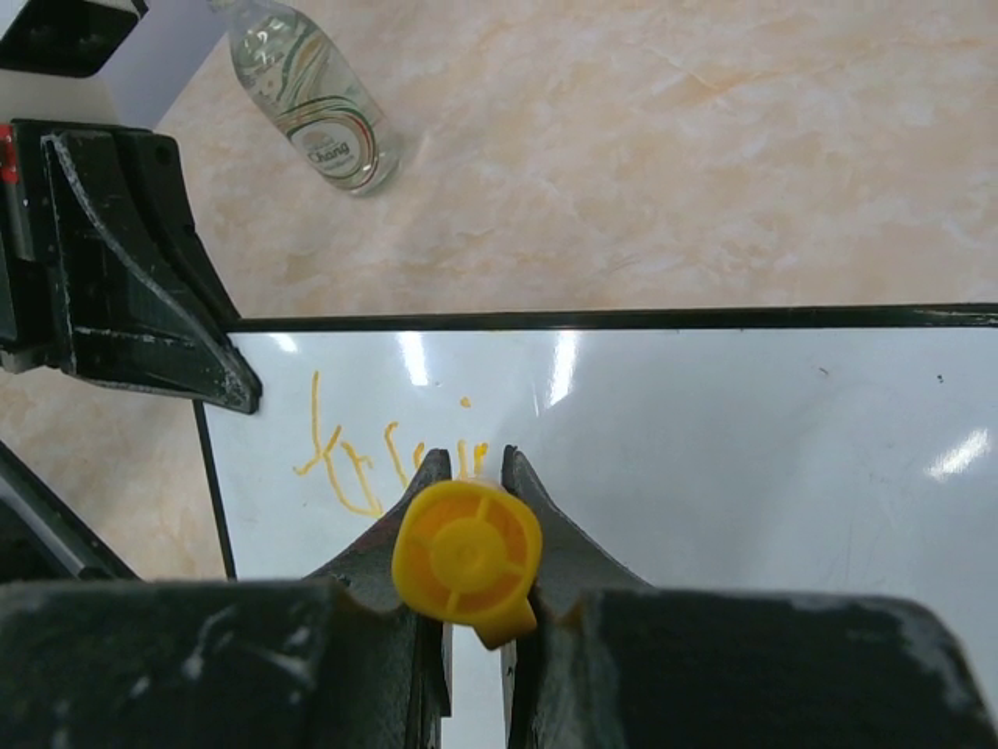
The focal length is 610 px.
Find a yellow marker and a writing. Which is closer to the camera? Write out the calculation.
Yellow marker: pixel (465, 560), depth: about 7.7 cm
Writing: pixel (323, 451), depth: about 24.4 cm
Compare the depths: 7.7 < 24.4
Closer to the camera: yellow marker
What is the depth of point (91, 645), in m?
0.04
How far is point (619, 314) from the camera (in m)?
0.18
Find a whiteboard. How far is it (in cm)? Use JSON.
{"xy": [774, 459], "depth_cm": 17.2}
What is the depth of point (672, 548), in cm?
19.0
